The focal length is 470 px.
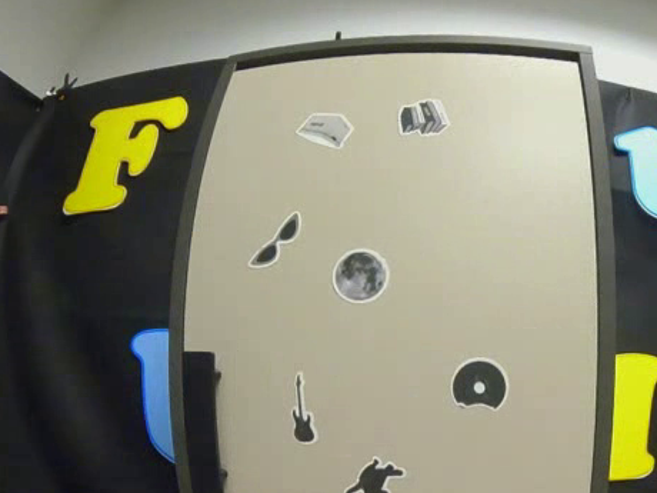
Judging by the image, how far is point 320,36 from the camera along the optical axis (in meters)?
1.108

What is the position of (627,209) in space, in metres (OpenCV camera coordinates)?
(0.610, -0.122, 0.846)

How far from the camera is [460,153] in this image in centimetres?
38.1

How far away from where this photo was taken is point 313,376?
0.357 metres

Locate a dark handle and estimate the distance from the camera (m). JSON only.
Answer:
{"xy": [203, 426], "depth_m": 0.361}

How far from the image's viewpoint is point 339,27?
111.3 cm

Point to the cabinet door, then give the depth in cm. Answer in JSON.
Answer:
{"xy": [394, 397], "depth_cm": 33.5}

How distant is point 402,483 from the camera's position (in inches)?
12.38

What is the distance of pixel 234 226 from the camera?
414 mm

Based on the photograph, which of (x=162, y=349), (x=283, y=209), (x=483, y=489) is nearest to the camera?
(x=483, y=489)

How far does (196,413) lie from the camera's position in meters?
0.366

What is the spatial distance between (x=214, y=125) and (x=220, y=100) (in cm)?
3.5

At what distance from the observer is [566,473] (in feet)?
0.927

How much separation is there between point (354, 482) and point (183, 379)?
6.94 inches

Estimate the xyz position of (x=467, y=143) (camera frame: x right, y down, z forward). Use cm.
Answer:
(11.1, -10.4, 38.2)

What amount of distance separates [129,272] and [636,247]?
3.407ft

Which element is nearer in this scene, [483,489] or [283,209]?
[483,489]

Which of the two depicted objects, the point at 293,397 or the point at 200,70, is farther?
the point at 200,70

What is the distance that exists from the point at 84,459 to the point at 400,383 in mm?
832
